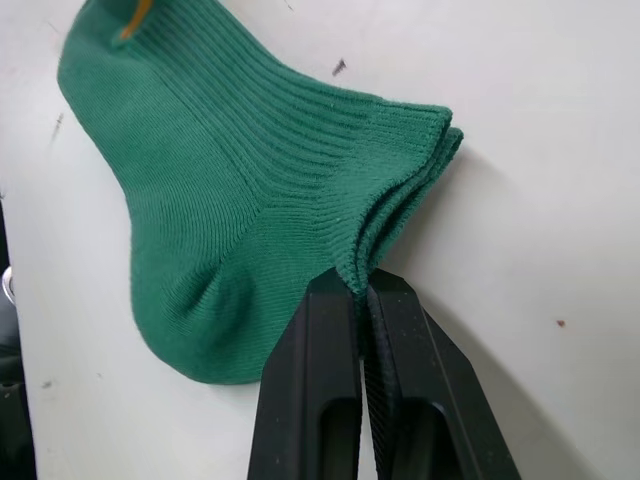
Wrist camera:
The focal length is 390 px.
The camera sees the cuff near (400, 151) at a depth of 9.4 cm.
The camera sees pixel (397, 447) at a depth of 6.2 cm.
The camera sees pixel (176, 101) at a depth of 15.0 cm.
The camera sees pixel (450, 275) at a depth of 9.8 cm.
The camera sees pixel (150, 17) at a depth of 16.1 cm.
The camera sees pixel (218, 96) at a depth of 14.1 cm.
